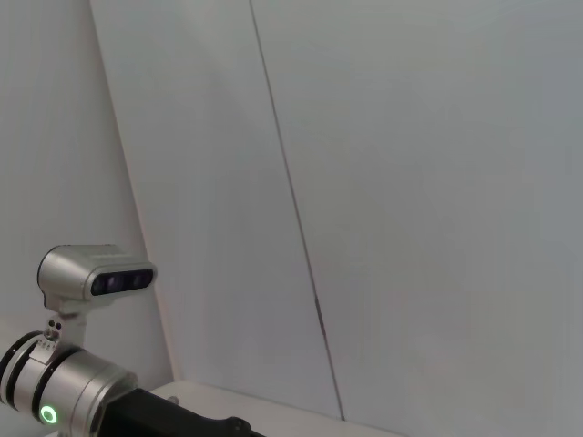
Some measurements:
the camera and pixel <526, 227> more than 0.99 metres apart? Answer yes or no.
No.
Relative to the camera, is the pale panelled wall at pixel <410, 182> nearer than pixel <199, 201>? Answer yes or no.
Yes.
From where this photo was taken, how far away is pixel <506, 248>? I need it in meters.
0.462 metres.
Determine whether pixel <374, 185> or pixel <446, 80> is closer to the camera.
Pixel <446, 80>.
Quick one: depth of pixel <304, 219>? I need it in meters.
0.628 metres.
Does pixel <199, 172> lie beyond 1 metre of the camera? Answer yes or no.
No.
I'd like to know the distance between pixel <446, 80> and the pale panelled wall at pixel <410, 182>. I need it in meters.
0.097 metres.
